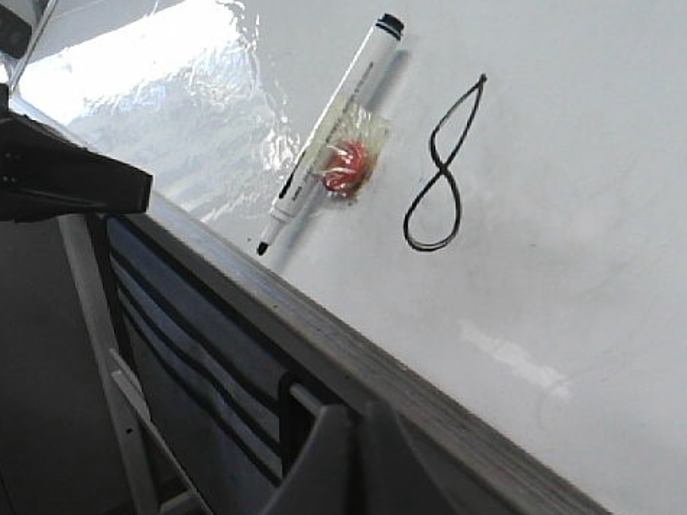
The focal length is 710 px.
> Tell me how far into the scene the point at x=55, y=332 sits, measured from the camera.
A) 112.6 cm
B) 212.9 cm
A
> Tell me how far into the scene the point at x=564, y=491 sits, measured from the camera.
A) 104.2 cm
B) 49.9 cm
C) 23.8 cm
C
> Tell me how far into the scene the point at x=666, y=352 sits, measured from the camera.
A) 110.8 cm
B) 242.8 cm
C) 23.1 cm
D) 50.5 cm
C
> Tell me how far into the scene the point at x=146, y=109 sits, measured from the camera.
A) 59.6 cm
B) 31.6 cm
A
